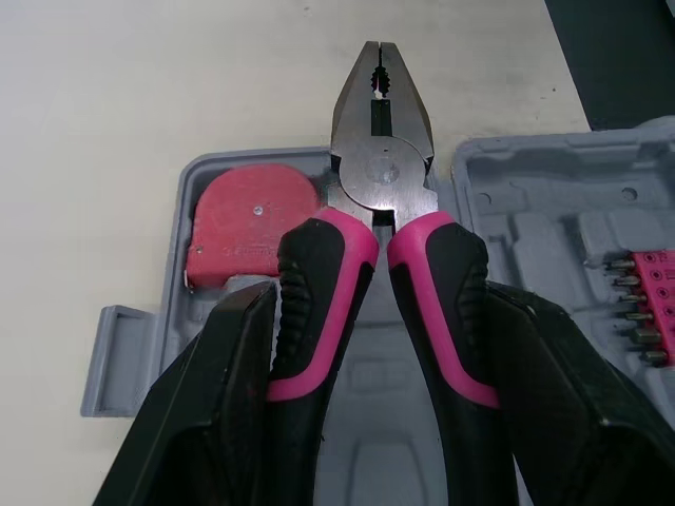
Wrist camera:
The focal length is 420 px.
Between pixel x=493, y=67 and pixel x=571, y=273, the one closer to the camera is pixel x=571, y=273.
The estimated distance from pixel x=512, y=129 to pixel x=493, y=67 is 4.9 cm.
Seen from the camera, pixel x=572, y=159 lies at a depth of 19.8 cm.
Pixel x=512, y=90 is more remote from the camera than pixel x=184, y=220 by 5.5 cm.
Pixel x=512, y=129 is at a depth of 22.7 cm.
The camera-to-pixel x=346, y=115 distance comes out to 10.1 cm.
